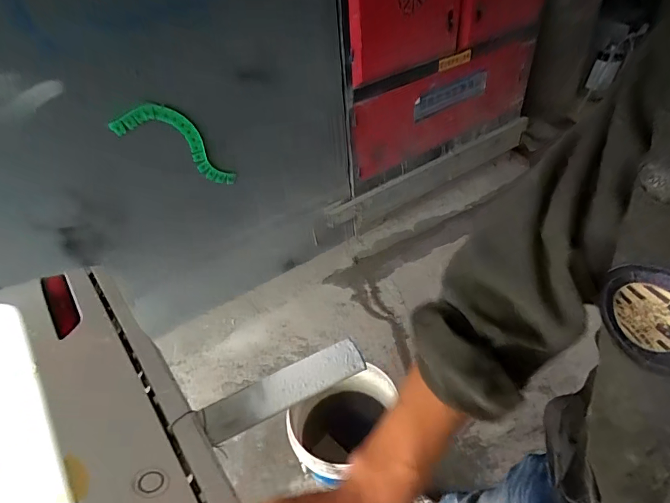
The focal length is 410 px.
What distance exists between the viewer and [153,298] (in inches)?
66.35

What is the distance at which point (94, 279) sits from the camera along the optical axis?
0.609m

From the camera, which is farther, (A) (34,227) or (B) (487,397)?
(A) (34,227)

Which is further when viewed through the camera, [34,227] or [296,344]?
[296,344]

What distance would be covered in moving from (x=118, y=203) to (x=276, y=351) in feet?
2.563

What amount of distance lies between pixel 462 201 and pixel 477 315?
73.10 inches

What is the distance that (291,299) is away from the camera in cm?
180.4

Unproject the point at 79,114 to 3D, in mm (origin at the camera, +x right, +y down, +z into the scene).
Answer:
(-688, -367, 1114)

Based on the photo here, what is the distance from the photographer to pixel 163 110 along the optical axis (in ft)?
3.918

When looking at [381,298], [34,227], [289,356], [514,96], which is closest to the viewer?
[34,227]

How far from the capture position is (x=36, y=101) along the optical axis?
1.042 meters

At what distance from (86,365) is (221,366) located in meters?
1.224

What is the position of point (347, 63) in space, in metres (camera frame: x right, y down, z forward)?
(0.044, -0.642, 1.418)

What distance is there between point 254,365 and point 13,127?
3.437 feet

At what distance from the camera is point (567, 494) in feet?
1.142

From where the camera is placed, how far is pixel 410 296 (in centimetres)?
179.8

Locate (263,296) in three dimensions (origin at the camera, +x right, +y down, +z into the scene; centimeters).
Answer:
(-30.8, 19.6, 178.9)

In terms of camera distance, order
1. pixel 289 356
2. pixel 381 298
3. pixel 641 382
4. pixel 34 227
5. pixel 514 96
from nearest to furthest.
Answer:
pixel 641 382 → pixel 34 227 → pixel 289 356 → pixel 381 298 → pixel 514 96

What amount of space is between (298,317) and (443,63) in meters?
1.173

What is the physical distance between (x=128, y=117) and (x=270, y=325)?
3.054ft

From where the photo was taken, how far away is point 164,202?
4.814 ft

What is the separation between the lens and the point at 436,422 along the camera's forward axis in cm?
32.1
